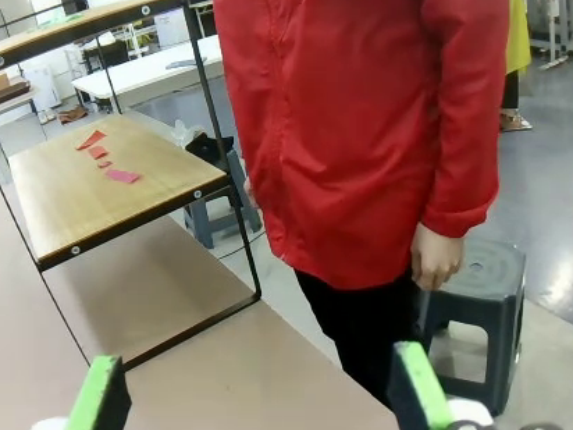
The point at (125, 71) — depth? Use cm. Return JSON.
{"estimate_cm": 207.7}
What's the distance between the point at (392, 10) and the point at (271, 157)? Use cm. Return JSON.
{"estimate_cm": 26.6}
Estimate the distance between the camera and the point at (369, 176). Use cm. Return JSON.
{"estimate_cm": 57.1}
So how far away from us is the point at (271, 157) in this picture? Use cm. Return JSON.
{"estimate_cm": 67.4}
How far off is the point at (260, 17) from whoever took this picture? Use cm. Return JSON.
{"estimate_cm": 59.4}
